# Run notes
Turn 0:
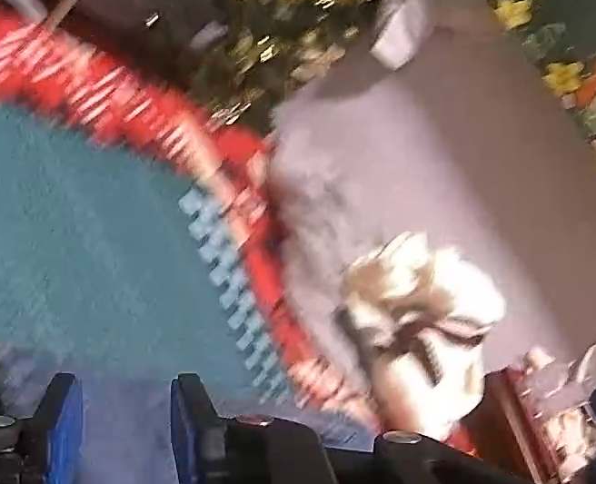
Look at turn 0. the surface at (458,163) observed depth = 148 centimetres.
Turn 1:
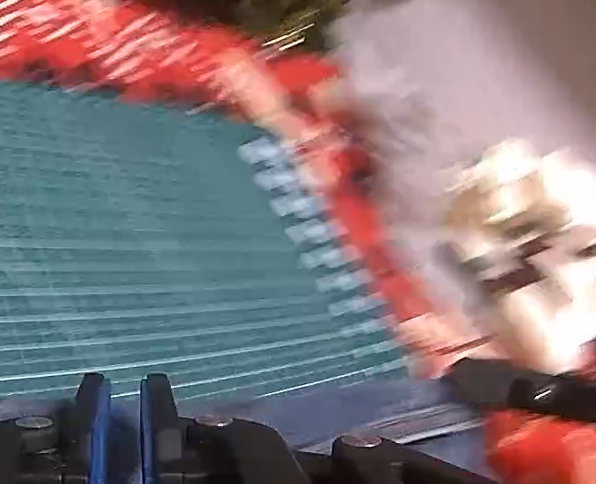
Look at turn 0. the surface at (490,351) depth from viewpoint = 136 centimetres.
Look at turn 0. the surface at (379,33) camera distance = 153 centimetres.
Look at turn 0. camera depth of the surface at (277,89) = 171 centimetres.
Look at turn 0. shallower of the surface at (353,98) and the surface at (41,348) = The surface at (41,348).
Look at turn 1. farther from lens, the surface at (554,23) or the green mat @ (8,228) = The surface at (554,23).
